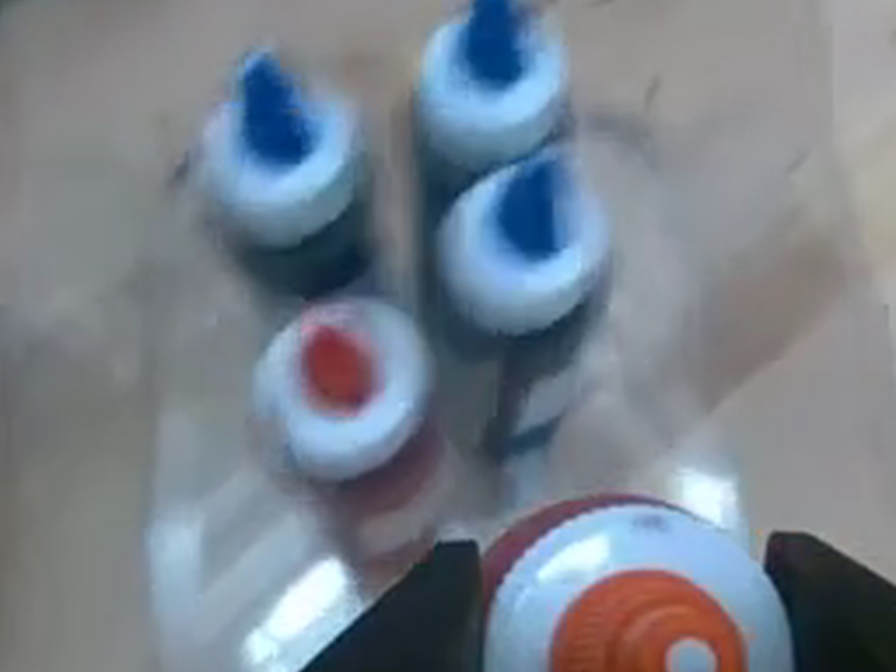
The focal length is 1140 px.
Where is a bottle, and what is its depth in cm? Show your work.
Location: (281, 145)
Edges: (204, 193), (365, 159)
Size in the image = sqrt((365 - 204)^2 + (193 - 159)^2) = 165 px
Actual size ≈ 3.1 cm
Distance from the camera = focal length * actual size / size in the image = 1140 * 3.1 / 165 = 21.4 cm
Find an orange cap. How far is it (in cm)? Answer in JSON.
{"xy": [645, 656], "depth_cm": 8.8}
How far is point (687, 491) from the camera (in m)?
0.299
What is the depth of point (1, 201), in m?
0.314
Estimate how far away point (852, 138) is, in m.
0.338
